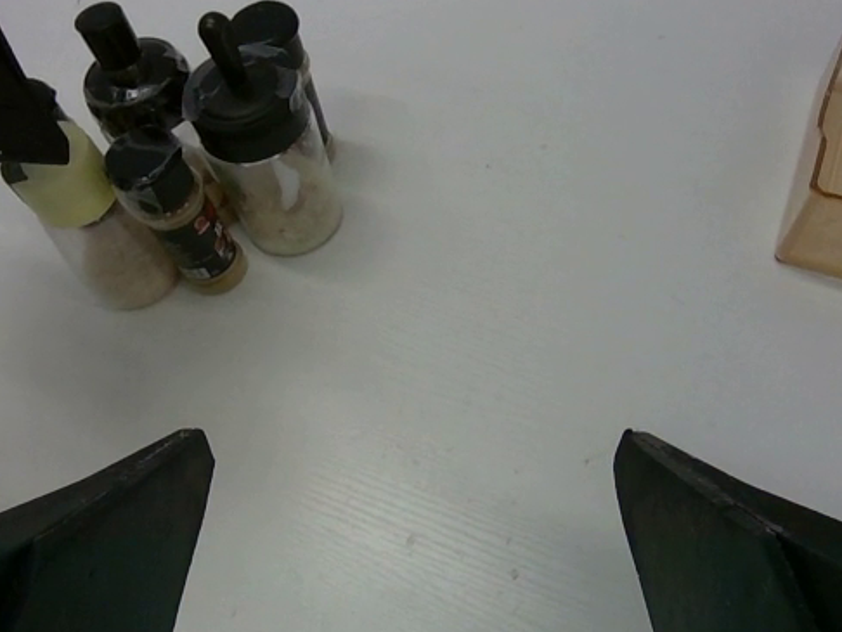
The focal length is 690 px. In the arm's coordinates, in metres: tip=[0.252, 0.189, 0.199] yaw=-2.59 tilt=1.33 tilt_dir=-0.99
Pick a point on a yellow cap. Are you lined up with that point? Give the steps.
Yellow cap: at (73, 194)
Where the gripper would land if lowered vertically: (461, 584)
Offset right in the image ≈ -0.184 m
Offset up in the image ≈ 0.176 m
Image right, in the arm's axes = (cos(yaw), sin(yaw)) = (cos(-2.59), sin(-2.59)) = (-0.852, -0.524)
Image up, in the arm's axes = (-sin(yaw), cos(yaw)) = (0.524, -0.852)
Move = offset right × image right + offset up × image up = -0.184 × (-0.852, -0.524) + 0.176 × (0.524, -0.852) = (0.249, -0.054) m
Target = tip + move = (0.252, 0.189) + (0.249, -0.054) = (0.501, 0.135) m
Length of the move = √(0.249² + (-0.054)²) = 0.255 m
Lined up (within 0.02 m)? 0.255 ≥ 0.02, so no
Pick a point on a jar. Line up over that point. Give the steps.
Jar: at (158, 186)
Where the gripper would land if lowered vertically: (461, 584)
Offset right in the image ≈ -0.138 m
Offset up in the image ≈ 0.175 m
Image right, in the arm's axes = (cos(yaw), sin(yaw)) = (cos(-2.59), sin(-2.59)) = (-0.852, -0.524)
Image up, in the arm's axes = (-sin(yaw), cos(yaw)) = (0.524, -0.852)
Move = offset right × image right + offset up × image up = -0.138 × (-0.852, -0.524) + 0.175 × (0.524, -0.852) = (0.209, -0.077) m
Target = tip + move = (0.252, 0.189) + (0.209, -0.077) = (0.461, 0.112) m
Length of the move = √(0.209² + (-0.077)²) = 0.223 m
Lined up already (within 0.02 m)? 0.223 ≥ 0.02, so no
